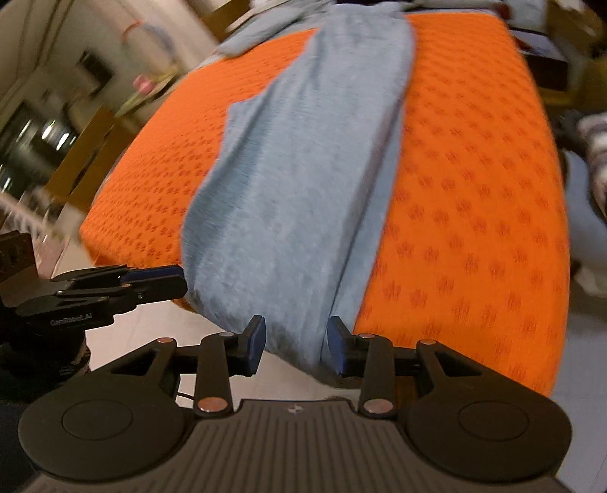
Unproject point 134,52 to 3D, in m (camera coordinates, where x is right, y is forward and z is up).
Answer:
(-1.935, 2.269, 2.412)

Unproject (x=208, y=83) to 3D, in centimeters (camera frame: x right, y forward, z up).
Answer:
(-18.7, 49.2, 36.2)

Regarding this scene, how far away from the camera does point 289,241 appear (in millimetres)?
199

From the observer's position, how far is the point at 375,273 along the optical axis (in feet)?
0.544

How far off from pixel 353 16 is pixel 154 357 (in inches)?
18.06

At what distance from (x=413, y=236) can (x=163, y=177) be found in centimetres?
34.6

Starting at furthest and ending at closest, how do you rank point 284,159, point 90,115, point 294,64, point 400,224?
point 90,115
point 294,64
point 284,159
point 400,224

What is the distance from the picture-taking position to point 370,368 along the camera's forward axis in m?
0.074

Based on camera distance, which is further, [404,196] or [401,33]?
[401,33]

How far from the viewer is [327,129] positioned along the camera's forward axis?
0.772 feet

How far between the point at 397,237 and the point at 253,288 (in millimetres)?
104

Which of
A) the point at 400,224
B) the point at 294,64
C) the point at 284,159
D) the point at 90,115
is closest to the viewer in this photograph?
the point at 400,224

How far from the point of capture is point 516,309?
117 mm

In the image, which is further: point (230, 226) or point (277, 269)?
point (230, 226)

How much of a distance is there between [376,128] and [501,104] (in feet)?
0.398

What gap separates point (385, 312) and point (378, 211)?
6.6 cm

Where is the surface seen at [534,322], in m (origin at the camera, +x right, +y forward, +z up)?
(0.127, 0.109, -0.036)

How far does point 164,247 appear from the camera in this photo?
0.278 metres

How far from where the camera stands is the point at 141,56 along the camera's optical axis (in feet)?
7.628

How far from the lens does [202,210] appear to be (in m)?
0.247

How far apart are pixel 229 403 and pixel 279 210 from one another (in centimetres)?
17.3

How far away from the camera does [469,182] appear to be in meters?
0.161
